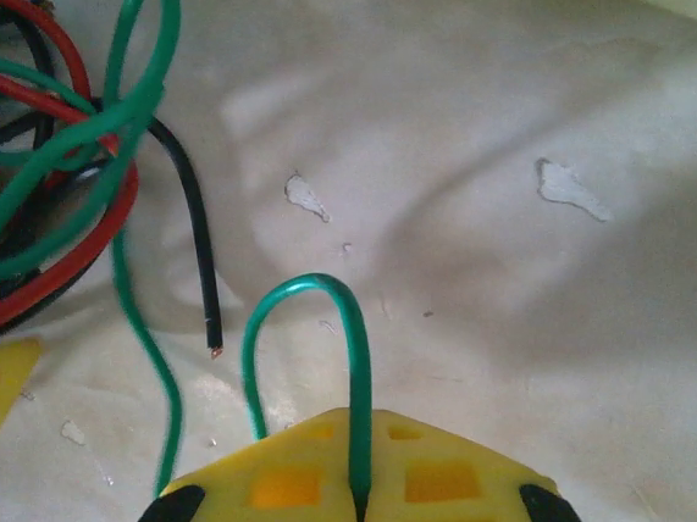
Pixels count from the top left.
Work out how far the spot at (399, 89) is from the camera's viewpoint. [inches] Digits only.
3.8
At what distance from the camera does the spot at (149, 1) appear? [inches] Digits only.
4.1
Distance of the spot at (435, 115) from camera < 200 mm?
Yes.
